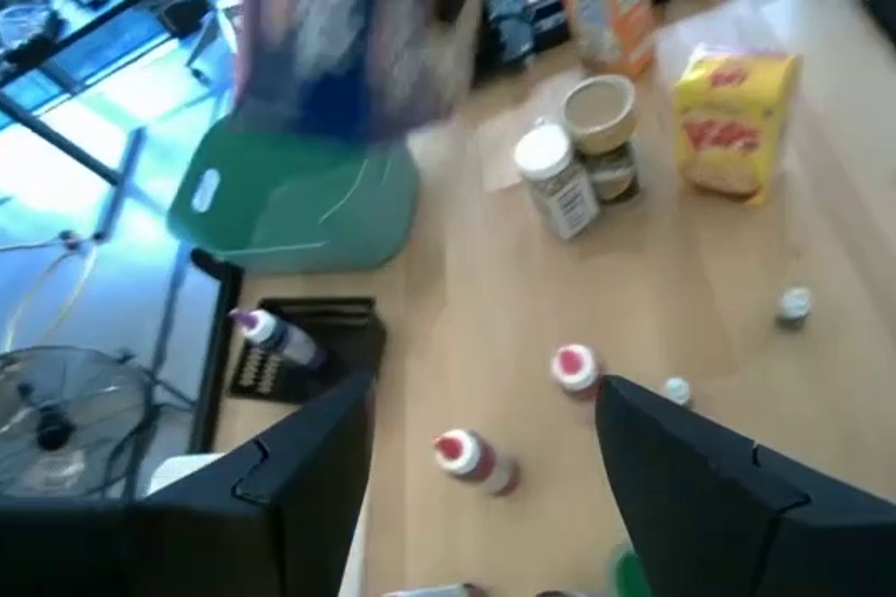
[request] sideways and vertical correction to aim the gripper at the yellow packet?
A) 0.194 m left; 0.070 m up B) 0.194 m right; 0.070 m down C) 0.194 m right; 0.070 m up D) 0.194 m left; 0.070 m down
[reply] C) 0.194 m right; 0.070 m up
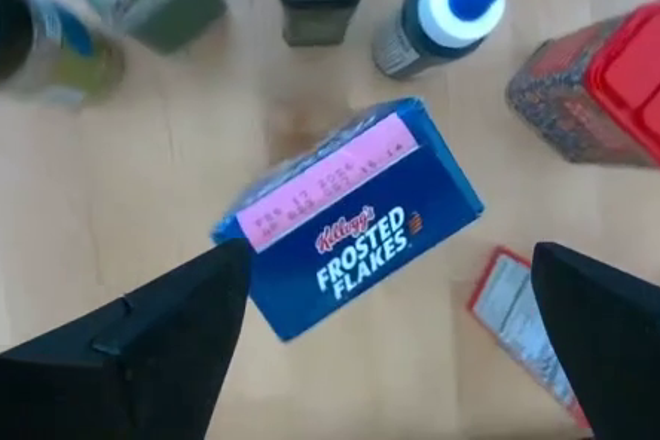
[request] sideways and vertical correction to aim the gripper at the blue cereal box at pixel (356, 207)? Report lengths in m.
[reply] 0.007 m left; 0.001 m up
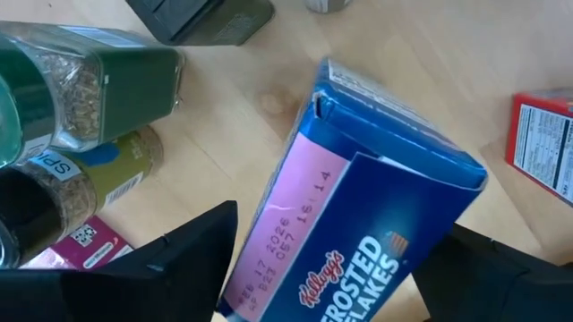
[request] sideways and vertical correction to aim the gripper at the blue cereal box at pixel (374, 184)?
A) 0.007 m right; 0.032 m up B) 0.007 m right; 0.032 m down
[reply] A) 0.007 m right; 0.032 m up
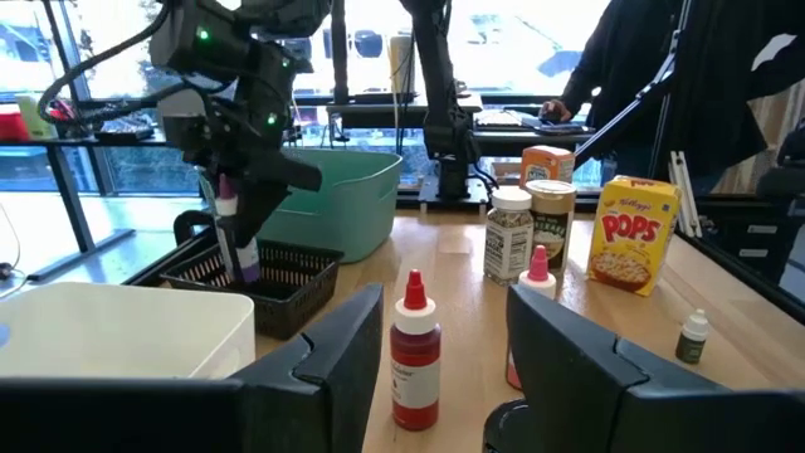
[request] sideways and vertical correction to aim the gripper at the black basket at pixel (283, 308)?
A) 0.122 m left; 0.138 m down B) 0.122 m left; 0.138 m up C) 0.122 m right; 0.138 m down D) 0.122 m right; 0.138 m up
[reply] A) 0.122 m left; 0.138 m down
